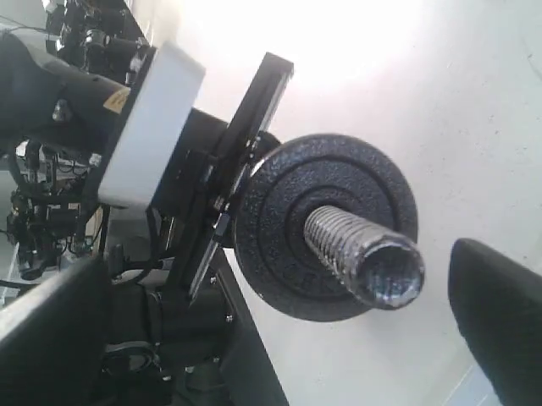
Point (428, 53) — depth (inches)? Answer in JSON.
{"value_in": 11.1}

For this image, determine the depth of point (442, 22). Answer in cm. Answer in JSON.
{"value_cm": 27.3}

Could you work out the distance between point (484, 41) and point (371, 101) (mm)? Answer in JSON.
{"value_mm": 95}

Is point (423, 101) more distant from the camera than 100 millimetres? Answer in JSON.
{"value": true}

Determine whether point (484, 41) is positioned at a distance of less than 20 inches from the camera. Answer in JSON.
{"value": true}

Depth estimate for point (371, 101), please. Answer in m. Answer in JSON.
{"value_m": 0.326}

